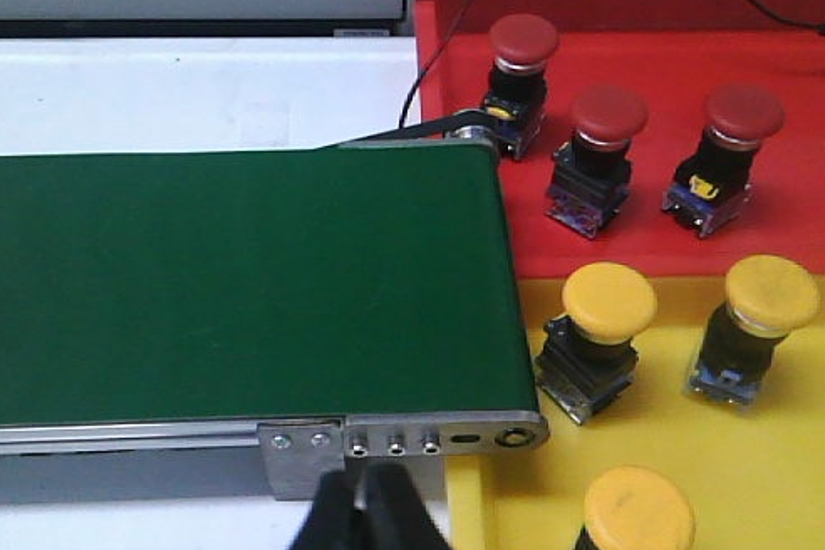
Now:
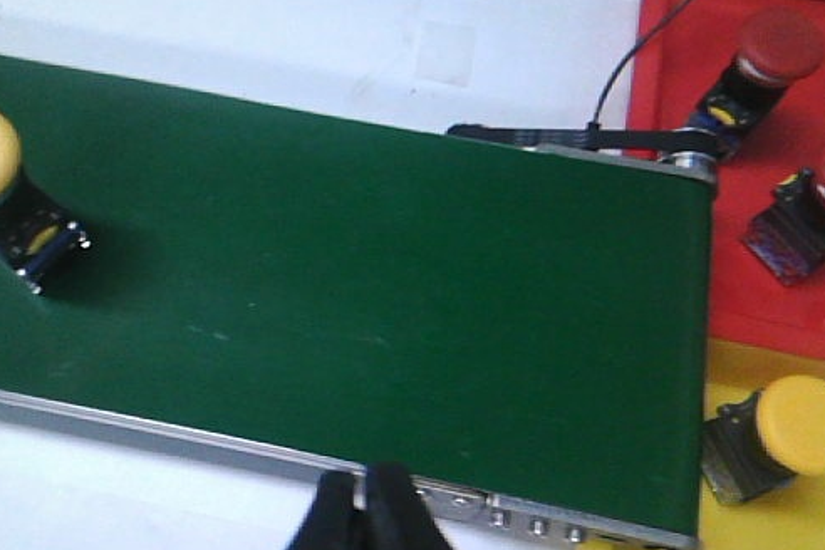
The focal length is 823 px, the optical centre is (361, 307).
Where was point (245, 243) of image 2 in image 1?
[84, 261]
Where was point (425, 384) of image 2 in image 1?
[268, 340]
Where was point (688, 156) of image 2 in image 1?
[468, 130]
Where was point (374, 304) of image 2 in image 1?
[212, 285]
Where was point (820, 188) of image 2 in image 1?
[581, 134]
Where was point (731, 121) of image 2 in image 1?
[507, 115]
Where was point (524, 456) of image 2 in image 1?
[368, 379]
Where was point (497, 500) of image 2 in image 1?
[348, 420]
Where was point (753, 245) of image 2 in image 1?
[556, 214]
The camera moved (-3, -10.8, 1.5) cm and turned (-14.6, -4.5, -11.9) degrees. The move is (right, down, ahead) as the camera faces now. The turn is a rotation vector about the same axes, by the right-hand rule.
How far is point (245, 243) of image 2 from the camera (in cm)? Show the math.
Same point in image 1: (84, 261)
Lens distortion: small
Corrected for the turn = (84, 261) rotated by (14.6, 4.5, 11.9) degrees = (179, -5)
Disparity in y = -5 - 243 = -248 px
Pixels from centre = -5 - 307 = -312 px
Depth = (focal length · move down - pixels from centre · move ahead) / disparity = (823 · (-10.8) - (-312) · 1.5) / (-248) = (-8888.4 - (-468)) / (-248) = -8420.4 / (-248) = 34.0 cm
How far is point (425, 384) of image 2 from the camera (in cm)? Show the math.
Same point in image 1: (268, 340)
Lens distortion: small
Corrected for the turn = (268, 340) rotated by (14.6, 4.5, 11.9) degrees = (349, 116)
Disparity in y = 116 - 384 = -268 px
Pixels from centre = 116 - 307 = -191 px
Depth = (focal length · move down - pixels from centre · move ahead) / disparity = (823 · (-10.8) - (-191) · 1.5) / (-268) = (-8888.4 - (-286.5)) / (-268) = -8601.9 / (-268) = 32.1 cm
